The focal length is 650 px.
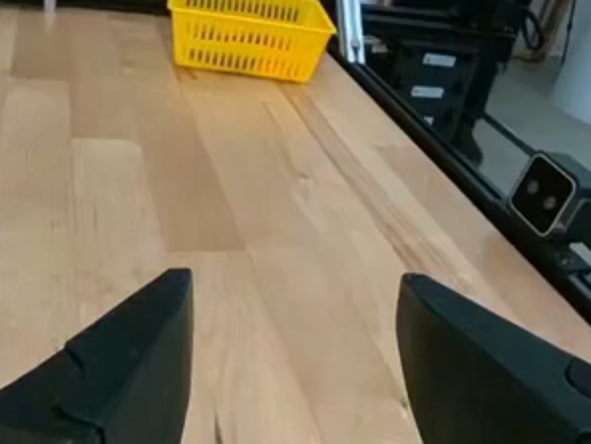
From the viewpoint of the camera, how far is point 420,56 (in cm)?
78.7

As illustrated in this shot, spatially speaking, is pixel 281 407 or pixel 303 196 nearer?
pixel 281 407

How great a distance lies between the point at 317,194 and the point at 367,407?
7.11 inches

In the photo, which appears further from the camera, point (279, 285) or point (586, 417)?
point (279, 285)

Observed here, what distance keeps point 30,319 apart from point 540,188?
32.9cm

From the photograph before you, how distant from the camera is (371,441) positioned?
27.2cm

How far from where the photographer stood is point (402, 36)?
76.6 centimetres

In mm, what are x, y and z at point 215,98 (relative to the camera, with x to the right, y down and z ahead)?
(-69, -105, 541)

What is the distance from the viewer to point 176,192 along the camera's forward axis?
40.1 cm

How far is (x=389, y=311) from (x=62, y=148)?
23.5cm

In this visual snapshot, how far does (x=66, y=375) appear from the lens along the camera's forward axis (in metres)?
0.067

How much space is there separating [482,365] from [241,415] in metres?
0.203

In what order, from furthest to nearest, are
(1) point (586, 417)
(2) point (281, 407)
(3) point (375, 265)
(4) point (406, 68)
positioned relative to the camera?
(4) point (406, 68), (3) point (375, 265), (2) point (281, 407), (1) point (586, 417)

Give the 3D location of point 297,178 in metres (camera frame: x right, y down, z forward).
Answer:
(0.000, -0.031, 0.450)

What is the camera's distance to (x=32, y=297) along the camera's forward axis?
296 millimetres

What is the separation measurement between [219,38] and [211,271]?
303 mm

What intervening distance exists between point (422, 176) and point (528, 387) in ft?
1.426

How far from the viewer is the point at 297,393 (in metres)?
0.284

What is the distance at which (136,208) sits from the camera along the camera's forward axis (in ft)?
1.235

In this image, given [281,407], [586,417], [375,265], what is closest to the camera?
[586,417]

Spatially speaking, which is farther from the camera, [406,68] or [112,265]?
[406,68]

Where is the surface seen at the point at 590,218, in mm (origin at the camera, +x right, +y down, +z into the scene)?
(181, -3, 418)

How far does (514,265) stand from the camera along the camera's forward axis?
0.418 m
